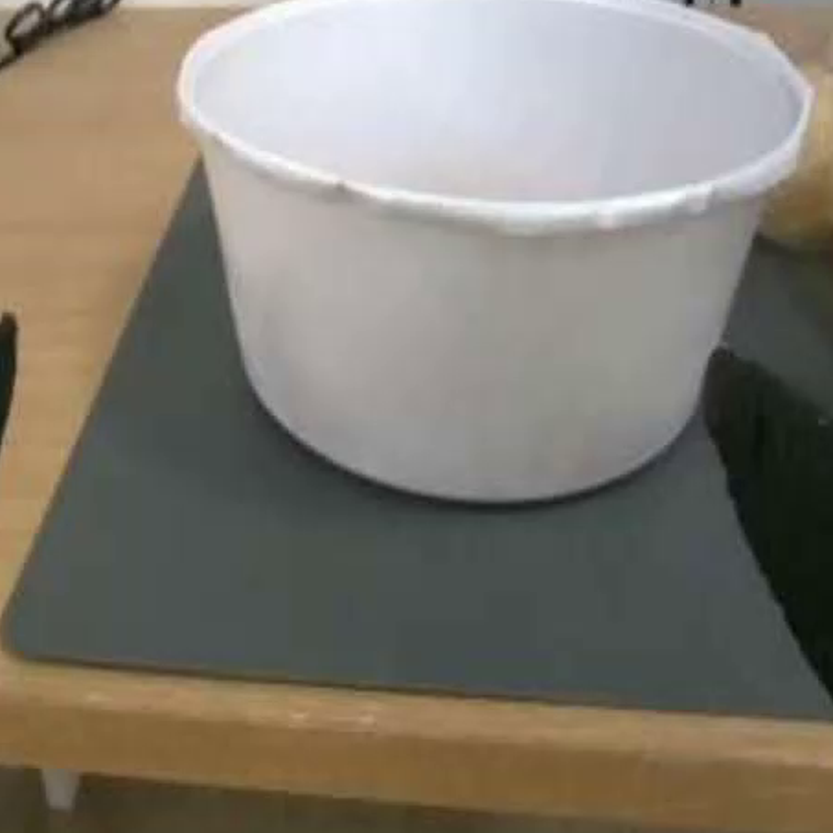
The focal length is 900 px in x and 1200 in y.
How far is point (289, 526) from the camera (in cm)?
30.0
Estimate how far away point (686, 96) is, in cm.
36.4
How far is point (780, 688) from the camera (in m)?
0.244
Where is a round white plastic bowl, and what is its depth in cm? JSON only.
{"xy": [491, 245], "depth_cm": 24.5}
